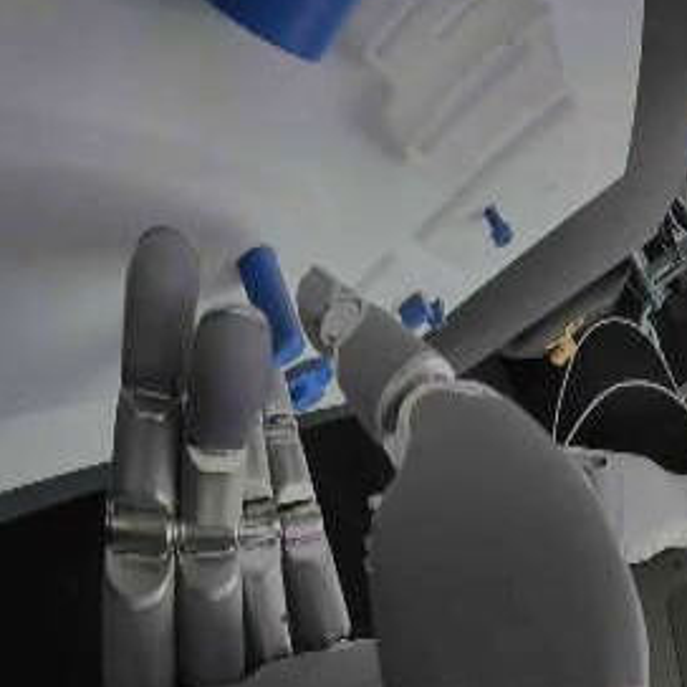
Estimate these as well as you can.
Estimate the depth separation of the spot at [289, 213] relative to the spot at [279, 127]. 35mm.
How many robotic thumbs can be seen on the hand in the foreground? There is one robotic thumb.
Depth estimate for the small blue peg at [268, 296], please. 128mm.
How much distance separates the camera from the spot at [299, 84]? 100mm.
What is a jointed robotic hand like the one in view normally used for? It is normally used for grasping and handling objects.
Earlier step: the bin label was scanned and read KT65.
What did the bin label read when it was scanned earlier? The bin label read KT65.
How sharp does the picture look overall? Somewhat soft and blurry.
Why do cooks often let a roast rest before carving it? Resting helps the meat keep its juices when it is cut.
